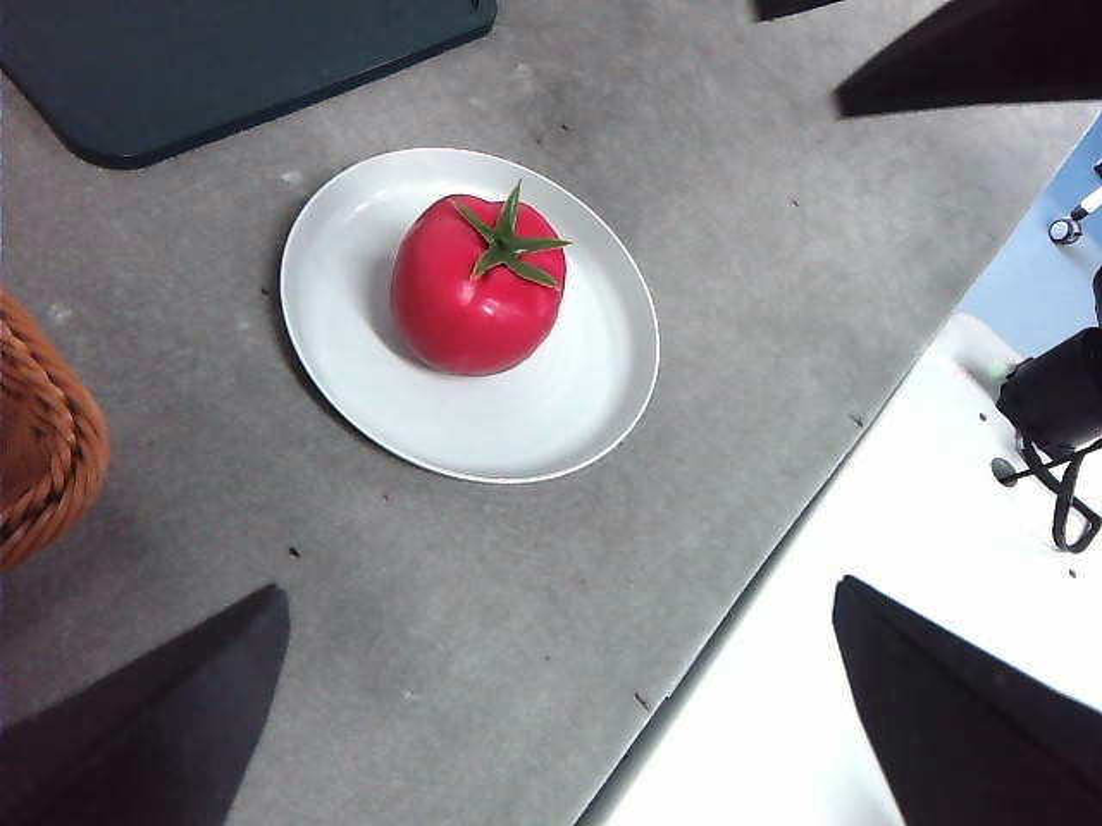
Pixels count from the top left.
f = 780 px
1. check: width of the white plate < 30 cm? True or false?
true
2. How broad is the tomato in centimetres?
7.4 cm
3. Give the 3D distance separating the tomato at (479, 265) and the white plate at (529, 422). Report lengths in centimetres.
8.4 cm
